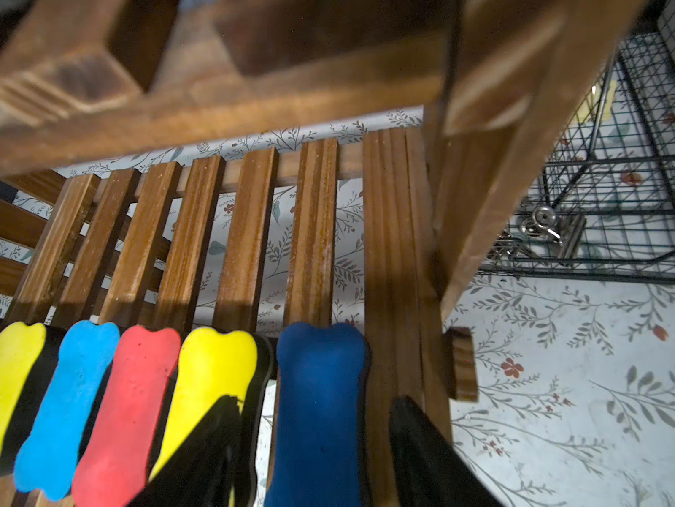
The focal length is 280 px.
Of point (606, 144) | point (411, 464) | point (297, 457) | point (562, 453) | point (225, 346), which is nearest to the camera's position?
point (411, 464)

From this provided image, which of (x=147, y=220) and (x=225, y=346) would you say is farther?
(x=147, y=220)

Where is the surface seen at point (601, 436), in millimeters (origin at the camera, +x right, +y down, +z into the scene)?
(192, 125, 226)

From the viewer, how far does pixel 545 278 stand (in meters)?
0.27

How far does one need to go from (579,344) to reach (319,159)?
253 millimetres

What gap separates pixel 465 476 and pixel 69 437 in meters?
0.17

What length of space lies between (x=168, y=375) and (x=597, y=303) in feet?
1.06

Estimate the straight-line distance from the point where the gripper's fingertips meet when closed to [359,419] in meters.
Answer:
0.02

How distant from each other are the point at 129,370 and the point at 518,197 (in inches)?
6.57

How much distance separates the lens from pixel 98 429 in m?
0.12

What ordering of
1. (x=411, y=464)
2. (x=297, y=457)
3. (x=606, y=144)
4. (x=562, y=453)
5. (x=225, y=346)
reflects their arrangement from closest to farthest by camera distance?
(x=411, y=464), (x=297, y=457), (x=225, y=346), (x=562, y=453), (x=606, y=144)

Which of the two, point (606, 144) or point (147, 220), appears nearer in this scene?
point (147, 220)

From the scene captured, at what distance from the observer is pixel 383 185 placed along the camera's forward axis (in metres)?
0.16

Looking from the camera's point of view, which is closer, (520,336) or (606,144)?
(520,336)

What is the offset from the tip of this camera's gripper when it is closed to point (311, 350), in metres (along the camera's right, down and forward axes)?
(-0.005, -0.012, 0.022)

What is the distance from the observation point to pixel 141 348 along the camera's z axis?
0.13m

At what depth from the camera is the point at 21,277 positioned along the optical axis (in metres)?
0.20

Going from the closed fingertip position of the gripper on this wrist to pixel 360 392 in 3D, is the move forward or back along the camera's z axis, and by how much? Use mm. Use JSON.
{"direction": "forward", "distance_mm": 17}

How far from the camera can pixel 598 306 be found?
257 millimetres

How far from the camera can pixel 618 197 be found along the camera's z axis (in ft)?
0.94

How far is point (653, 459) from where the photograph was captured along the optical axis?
217 millimetres

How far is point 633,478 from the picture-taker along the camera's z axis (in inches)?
8.49

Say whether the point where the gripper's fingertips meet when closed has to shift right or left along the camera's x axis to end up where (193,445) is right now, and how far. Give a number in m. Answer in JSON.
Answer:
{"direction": "left", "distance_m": 0.029}

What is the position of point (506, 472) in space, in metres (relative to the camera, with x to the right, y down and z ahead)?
(0.126, 0.154, 0.227)

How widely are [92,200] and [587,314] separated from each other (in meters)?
0.42

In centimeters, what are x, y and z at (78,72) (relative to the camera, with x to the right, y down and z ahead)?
(-3.7, -2.4, 3.7)

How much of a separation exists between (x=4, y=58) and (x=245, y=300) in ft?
0.41
